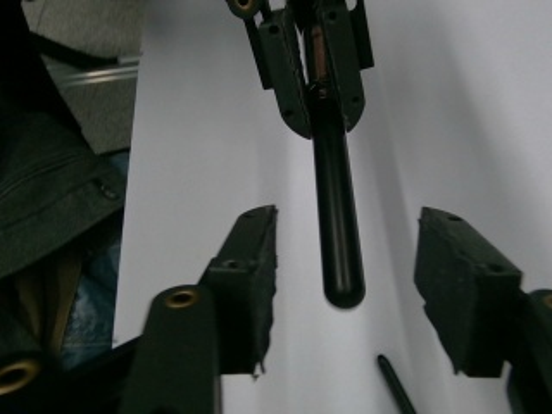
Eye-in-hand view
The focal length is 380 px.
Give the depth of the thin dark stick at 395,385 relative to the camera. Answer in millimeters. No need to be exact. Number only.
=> 167
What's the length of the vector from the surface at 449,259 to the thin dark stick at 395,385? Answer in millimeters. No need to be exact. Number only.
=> 116
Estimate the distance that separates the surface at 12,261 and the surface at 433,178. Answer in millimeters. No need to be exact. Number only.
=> 296
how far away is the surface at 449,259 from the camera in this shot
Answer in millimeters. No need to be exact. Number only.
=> 77
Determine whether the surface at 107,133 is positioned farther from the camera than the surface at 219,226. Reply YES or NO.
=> YES
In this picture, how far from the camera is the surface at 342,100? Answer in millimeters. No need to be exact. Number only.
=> 131
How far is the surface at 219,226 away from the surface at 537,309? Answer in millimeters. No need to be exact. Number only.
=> 177
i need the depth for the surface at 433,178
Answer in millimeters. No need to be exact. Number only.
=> 210
